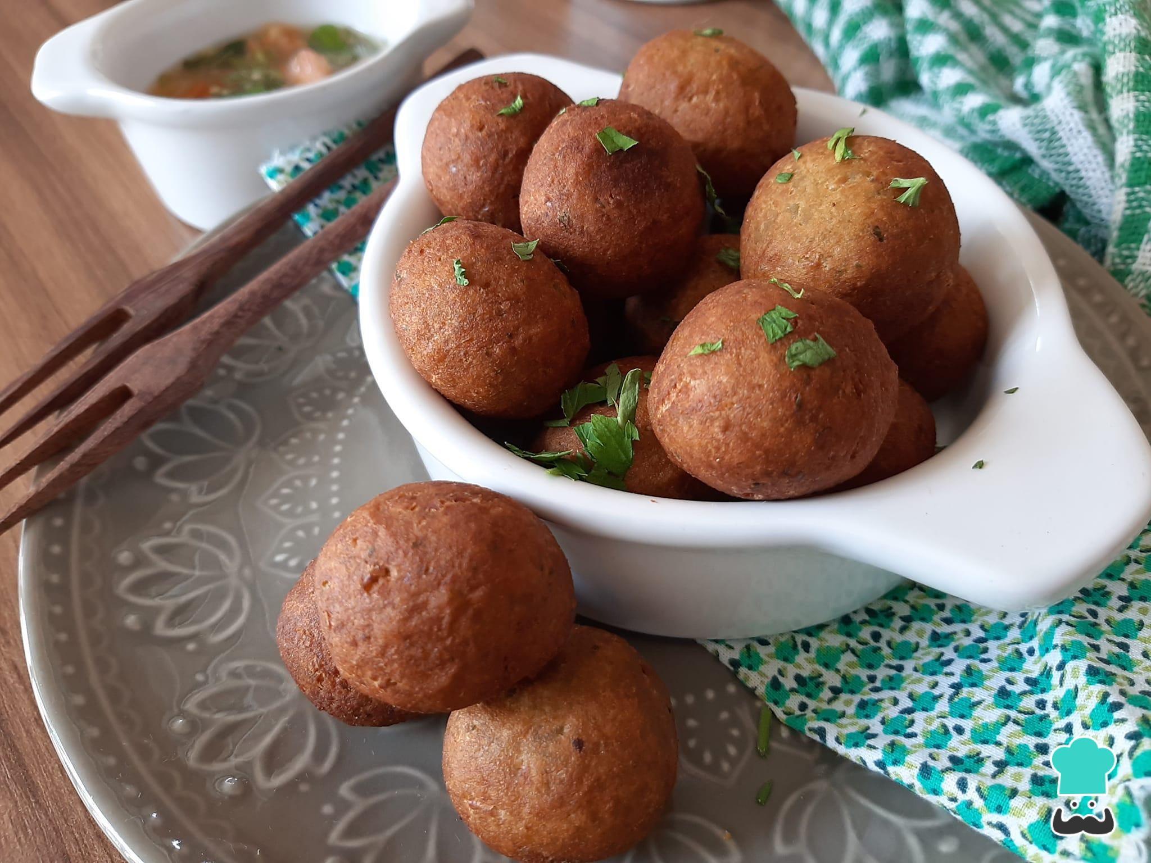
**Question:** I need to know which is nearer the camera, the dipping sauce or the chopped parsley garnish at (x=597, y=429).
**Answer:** the chopped parsley garnish

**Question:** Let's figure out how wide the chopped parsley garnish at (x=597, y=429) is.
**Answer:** 1.4 centimeters

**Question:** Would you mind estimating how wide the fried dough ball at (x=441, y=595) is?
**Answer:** 3.8 centimeters

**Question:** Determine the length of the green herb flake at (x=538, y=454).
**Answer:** 1.1 centimeters

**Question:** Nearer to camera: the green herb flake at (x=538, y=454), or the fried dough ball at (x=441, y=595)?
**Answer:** the fried dough ball

